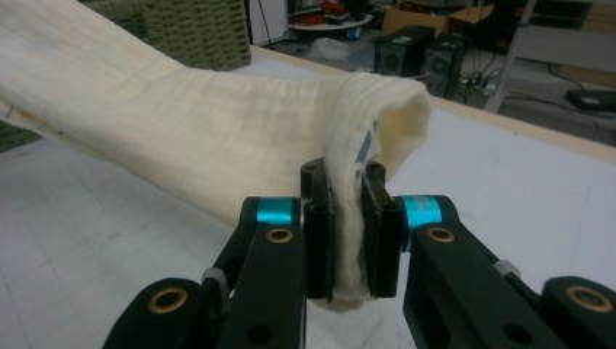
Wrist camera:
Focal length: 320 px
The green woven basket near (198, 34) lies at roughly 43.6 cm from the camera.
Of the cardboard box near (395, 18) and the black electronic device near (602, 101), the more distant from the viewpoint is the cardboard box.
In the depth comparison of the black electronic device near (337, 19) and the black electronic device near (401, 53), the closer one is the black electronic device near (401, 53).
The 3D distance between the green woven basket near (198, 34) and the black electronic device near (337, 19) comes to 268.4 cm.
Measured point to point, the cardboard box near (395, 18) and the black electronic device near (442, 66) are 112.8 cm apart.
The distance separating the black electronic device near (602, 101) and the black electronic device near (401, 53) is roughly 115.6 cm.
